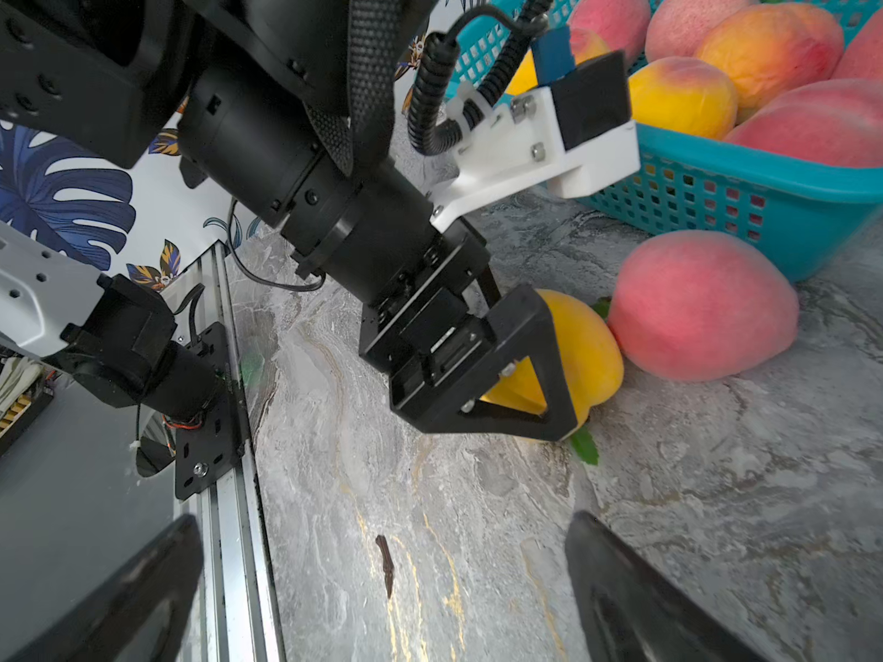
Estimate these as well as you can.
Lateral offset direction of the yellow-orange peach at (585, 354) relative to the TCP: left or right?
Right.
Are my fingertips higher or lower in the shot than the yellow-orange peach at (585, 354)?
Lower.
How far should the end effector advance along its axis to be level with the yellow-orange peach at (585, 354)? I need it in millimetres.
101 mm.
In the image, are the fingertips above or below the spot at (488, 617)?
Above.
